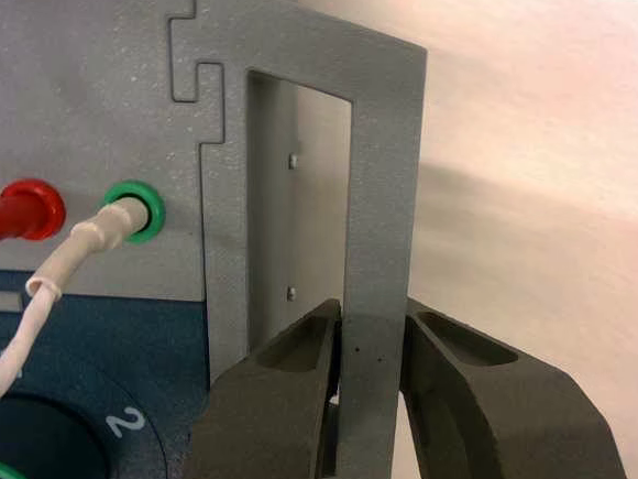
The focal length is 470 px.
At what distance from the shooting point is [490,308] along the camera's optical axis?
20.5 centimetres

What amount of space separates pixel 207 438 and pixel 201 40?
0.279 feet

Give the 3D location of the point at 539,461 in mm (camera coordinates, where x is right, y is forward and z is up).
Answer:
(33, 69, -33)

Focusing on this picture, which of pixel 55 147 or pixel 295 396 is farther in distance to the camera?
pixel 55 147

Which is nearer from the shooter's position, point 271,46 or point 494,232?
point 271,46

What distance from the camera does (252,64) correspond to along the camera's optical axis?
10.7 cm

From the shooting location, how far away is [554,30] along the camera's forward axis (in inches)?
6.81

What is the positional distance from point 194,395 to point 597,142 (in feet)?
0.575

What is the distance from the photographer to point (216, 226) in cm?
11.7

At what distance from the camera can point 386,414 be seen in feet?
0.369

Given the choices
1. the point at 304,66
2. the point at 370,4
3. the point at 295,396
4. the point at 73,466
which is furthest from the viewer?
the point at 370,4

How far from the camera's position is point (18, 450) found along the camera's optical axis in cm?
11.9

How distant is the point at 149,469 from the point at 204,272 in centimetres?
6.2

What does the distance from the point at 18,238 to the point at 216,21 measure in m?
0.076

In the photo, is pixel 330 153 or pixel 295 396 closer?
pixel 295 396

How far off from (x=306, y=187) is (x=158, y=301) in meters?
0.085

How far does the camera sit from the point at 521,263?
198mm

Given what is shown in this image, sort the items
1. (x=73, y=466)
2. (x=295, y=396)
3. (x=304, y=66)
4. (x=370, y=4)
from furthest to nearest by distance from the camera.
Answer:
(x=370, y=4) > (x=73, y=466) > (x=304, y=66) > (x=295, y=396)

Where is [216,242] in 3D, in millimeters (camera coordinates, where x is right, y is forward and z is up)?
(-25, 117, -1)

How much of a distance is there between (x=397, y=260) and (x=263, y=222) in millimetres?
38

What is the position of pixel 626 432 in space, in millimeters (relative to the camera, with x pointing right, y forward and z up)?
(146, 216, -92)

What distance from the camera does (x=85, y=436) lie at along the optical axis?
5.12 inches

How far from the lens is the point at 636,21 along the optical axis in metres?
0.170
